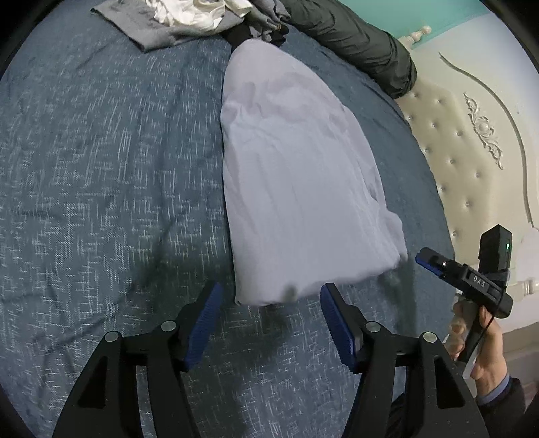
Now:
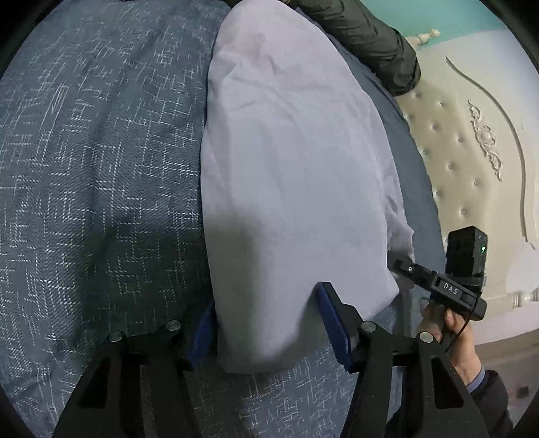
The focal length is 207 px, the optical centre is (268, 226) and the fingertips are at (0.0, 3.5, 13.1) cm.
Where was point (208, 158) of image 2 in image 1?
[227, 178]
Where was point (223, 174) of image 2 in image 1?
[236, 188]
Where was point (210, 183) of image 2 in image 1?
[230, 192]
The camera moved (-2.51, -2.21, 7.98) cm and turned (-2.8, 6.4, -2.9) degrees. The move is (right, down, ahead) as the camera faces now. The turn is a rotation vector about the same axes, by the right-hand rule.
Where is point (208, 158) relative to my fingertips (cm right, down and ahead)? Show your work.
Same point in image 1: (227, 178)
Lens distortion: small
With the camera's turn undone = (227, 178) rotated by (2.8, -6.4, 2.9) degrees = (204, 163)
Shift in y = 163 - 158 = 5 px, too small to triangulate
Depth by eye: about 11.7 cm
Right of the camera: about -3.7 cm
Down from the camera: about -4.1 cm
Offset = (right, down, depth) - fingertips = (-3.7, -4.1, 11.7) - (0.0, 3.5, 13.1) = (-3.7, -7.6, -1.4) cm
Between the fingers? no
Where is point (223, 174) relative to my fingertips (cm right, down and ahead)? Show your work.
Same point in image 1: (236, 188)
Lens distortion: small
With the camera's turn undone = (236, 188) rotated by (2.8, -6.4, 2.9) degrees = (214, 174)
Shift in x = 214 - 223 = -9 px, too small to triangulate
Depth by eye: about 11.4 cm
Right of the camera: about -2.6 cm
Down from the camera: about -3.0 cm
Offset = (right, down, depth) - fingertips = (-2.6, -3.0, 11.4) - (0.0, 3.5, 13.1) = (-2.6, -6.5, -1.7) cm
Between the fingers? no
